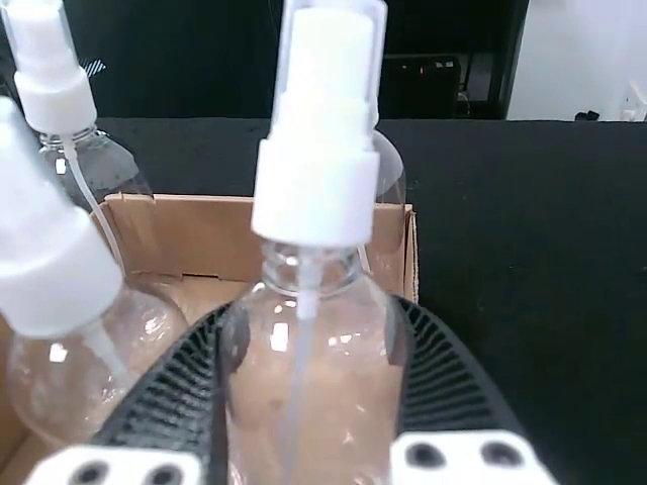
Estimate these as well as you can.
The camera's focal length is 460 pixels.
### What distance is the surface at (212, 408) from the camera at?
9.1 cm

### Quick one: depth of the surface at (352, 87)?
9.6 cm

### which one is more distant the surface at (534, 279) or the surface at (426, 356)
the surface at (534, 279)

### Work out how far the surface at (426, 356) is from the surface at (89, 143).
14.2 cm

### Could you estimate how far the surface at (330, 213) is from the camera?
9.7 cm

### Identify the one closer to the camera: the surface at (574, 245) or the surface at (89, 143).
the surface at (89, 143)

